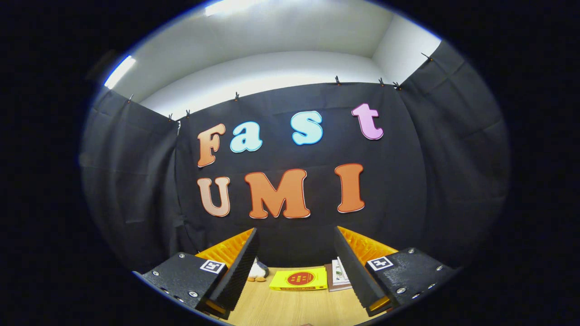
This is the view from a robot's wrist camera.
**Question:** camera to the yellow book at x=299, y=278 distance pls
a) 4.5 inches
b) 12.2 inches
c) 20.1 inches
d) 7.4 inches
**Answer:** c

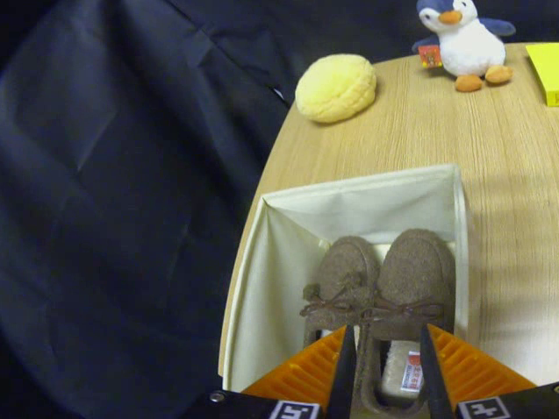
**Question:** camera to the round yellow plush ball at x=336, y=88 distance pls
a) 32.6 inches
b) 10.7 inches
c) 18.7 inches
d) 6.2 inches
**Answer:** c

